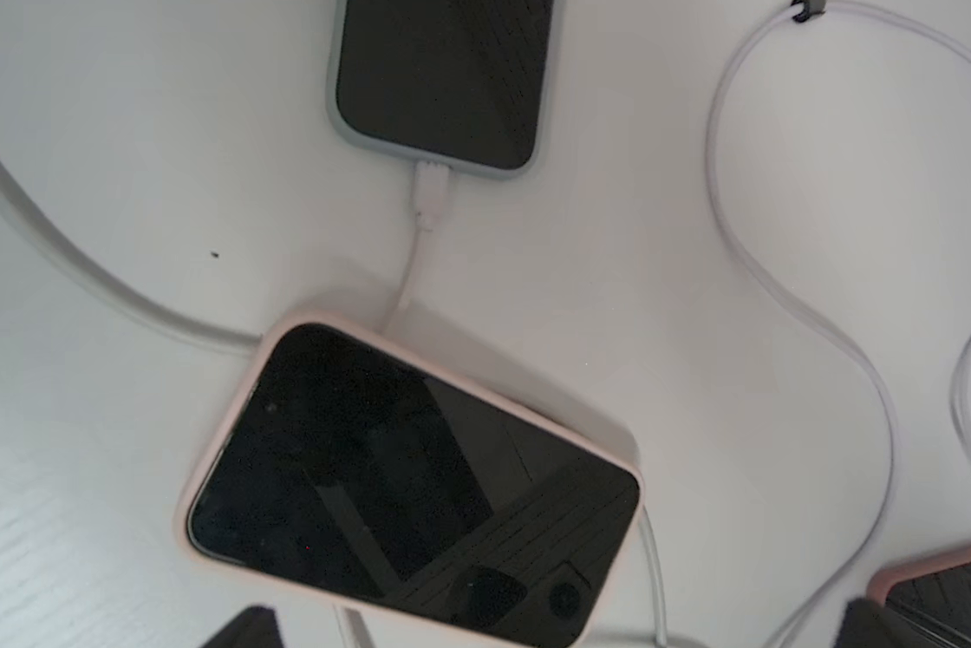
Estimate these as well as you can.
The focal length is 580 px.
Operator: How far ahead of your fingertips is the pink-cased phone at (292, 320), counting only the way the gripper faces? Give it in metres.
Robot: 0.092 m.
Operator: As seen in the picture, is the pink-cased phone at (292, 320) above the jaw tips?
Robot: Yes.
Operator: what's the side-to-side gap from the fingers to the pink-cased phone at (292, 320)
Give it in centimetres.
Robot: Left: 8.4 cm.
